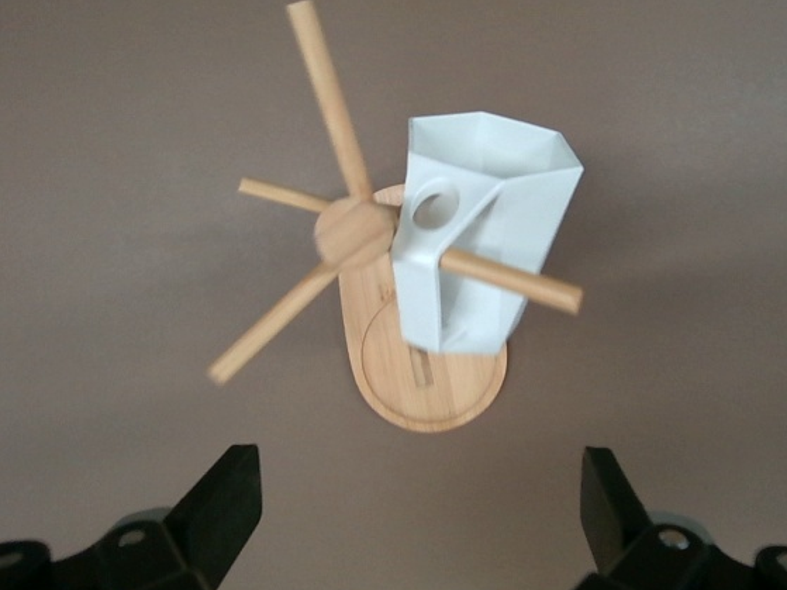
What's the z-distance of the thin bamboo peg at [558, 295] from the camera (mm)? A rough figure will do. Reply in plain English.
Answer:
The thin bamboo peg at [558, 295] sits 196 millimeters from the camera.
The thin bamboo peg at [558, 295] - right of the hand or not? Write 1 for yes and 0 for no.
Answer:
1
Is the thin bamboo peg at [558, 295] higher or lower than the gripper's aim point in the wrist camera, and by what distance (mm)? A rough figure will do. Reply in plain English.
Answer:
Seen from the wrist camera, the thin bamboo peg at [558, 295] sits off the gripper axis vertically, at 52 millimeters up.
